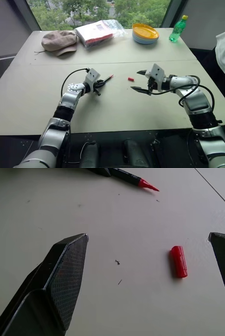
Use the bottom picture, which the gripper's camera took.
> In this picture, how far from the camera is the red cap at (178, 262)?
18 cm
> Length of the red cap at (178, 262) (longest side)?
3 cm
